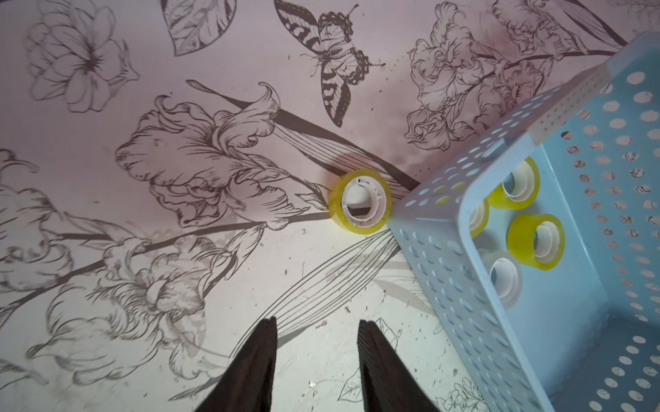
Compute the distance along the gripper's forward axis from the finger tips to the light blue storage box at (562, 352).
8.8 centimeters

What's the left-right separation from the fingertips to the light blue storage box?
25.7 centimeters right

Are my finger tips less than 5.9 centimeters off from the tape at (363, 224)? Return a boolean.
false

